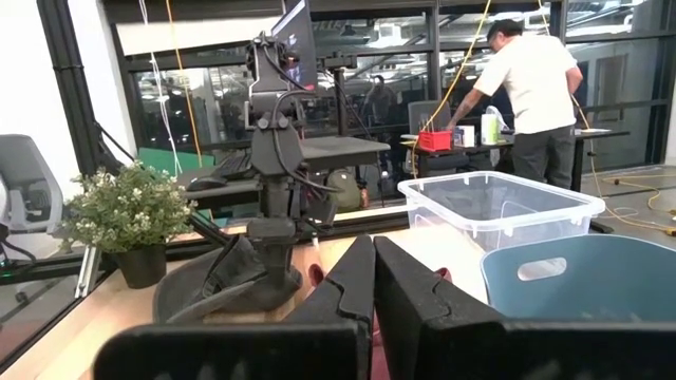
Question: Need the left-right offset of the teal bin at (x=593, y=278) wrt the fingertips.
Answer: 26.8cm to the right or so.

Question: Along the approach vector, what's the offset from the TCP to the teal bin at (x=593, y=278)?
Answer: Around 22.6cm to go.

